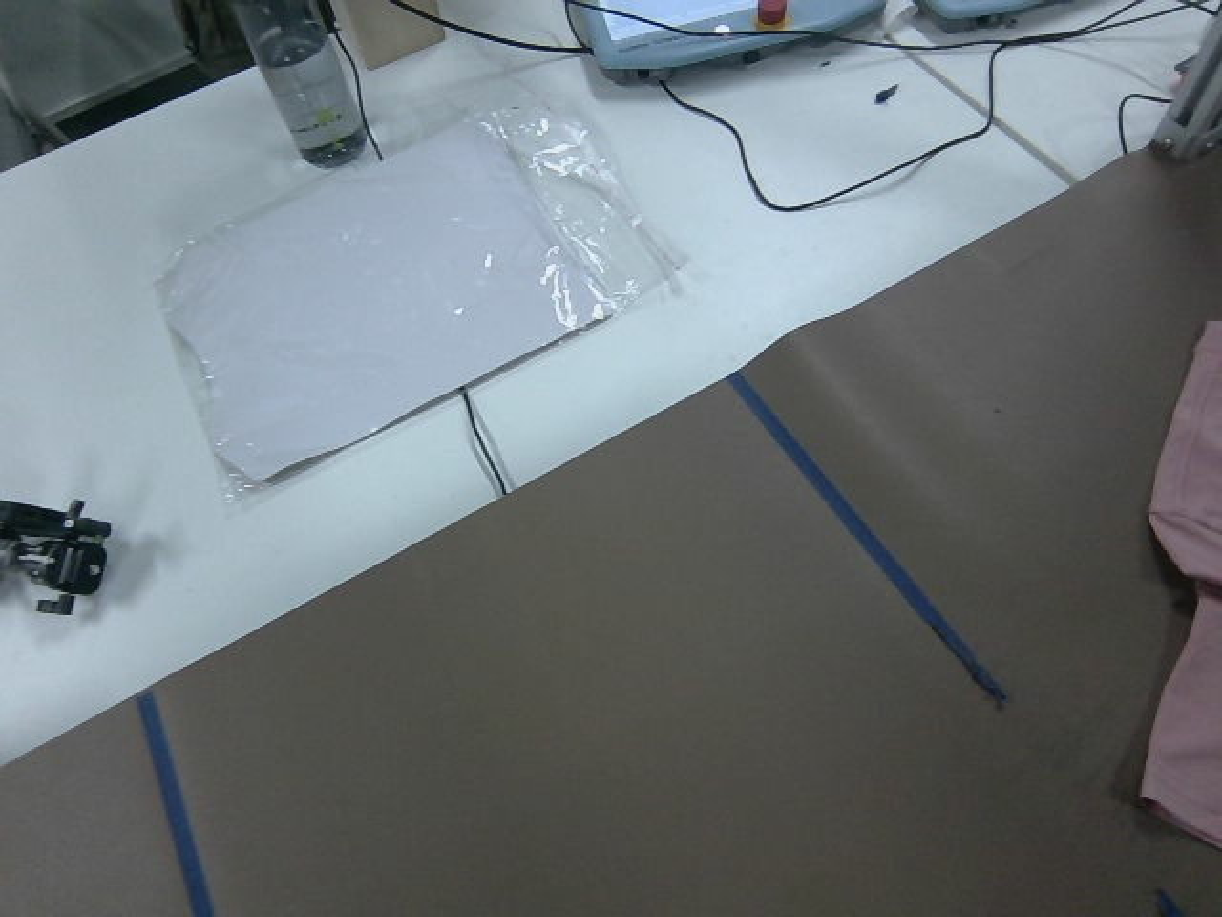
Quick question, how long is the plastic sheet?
0.405 meters

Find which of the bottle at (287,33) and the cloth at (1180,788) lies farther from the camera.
The bottle

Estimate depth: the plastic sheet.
0.770 meters

